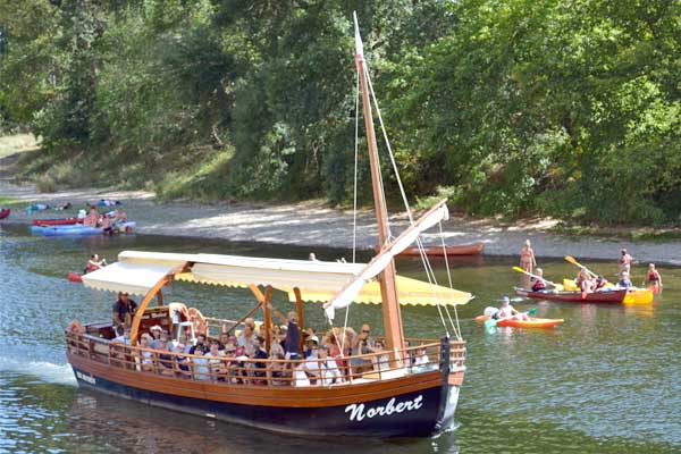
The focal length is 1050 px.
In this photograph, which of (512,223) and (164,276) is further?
(512,223)

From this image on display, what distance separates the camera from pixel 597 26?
4747 centimetres

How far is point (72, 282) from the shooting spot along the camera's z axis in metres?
43.5

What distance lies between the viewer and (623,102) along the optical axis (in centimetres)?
4678

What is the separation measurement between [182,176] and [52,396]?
4953 centimetres

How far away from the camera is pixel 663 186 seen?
155 ft

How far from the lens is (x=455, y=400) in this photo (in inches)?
852

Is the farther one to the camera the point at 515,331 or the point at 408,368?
the point at 515,331

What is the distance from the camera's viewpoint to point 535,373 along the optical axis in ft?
88.5

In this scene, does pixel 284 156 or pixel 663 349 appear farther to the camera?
pixel 284 156

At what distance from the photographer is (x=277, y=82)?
5906 centimetres

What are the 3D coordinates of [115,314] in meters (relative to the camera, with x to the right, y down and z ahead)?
(-6.03, 2.35, 27.97)

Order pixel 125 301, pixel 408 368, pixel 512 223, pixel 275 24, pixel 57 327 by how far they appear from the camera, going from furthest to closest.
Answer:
pixel 275 24, pixel 512 223, pixel 57 327, pixel 125 301, pixel 408 368

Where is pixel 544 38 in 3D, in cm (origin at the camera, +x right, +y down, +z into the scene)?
(930, -863, 4775)

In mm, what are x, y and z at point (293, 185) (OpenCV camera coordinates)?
(-2993, -2632, 66438)

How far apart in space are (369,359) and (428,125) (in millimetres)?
30247

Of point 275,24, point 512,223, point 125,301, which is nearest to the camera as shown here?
point 125,301

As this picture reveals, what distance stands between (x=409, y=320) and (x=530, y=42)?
64.0 feet

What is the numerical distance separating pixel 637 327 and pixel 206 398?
1468 cm

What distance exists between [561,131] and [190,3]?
37215 mm

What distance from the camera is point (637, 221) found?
48938 mm

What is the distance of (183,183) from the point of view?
2906 inches

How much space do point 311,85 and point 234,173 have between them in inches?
392
